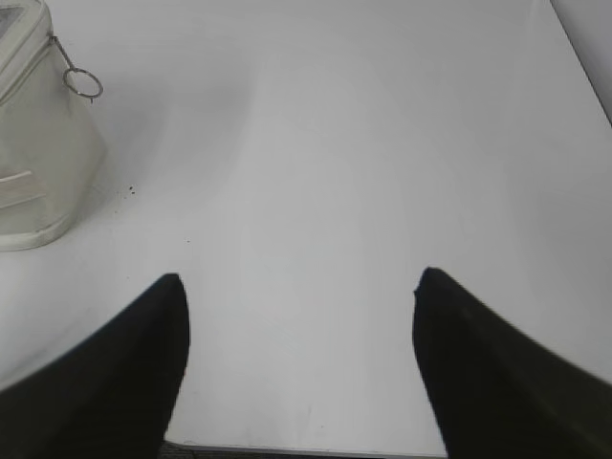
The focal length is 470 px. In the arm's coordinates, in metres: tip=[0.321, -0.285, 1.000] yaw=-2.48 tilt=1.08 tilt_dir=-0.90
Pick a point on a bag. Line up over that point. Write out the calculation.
Bag: pixel (39, 162)
Going straight down, the gripper lands: below the picture
Gap right in the picture ≈ -0.188 m
Gap up in the picture ≈ 0.186 m
Picture right, in the arm's axes = (cos(yaw), sin(yaw)) = (cos(-2.48), sin(-2.48)) = (-0.789, -0.614)
Picture up, in the arm's axes = (-sin(yaw), cos(yaw)) = (0.614, -0.789)
Move = gap right × picture right + gap up × picture up = -0.188 × (-0.789, -0.614) + 0.186 × (0.614, -0.789) = (0.263, -0.031) m
Target = tip + move = (0.321, -0.285) + (0.263, -0.031) = (0.584, -0.316) m
Distance to move = √(0.263² + (-0.031)²) = 0.265 m
Lined up before moving (within 0.02 m)? 0.265 ≥ 0.02, so no
